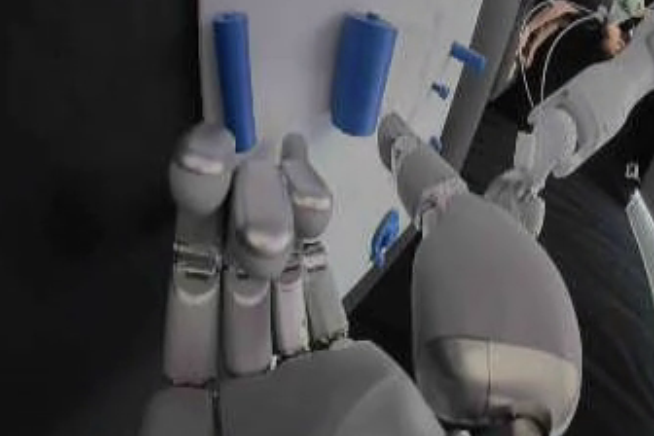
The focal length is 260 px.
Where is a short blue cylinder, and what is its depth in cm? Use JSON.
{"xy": [364, 53], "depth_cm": 13.7}
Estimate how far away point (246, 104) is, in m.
0.11
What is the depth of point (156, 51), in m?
0.08
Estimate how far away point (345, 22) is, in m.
0.14
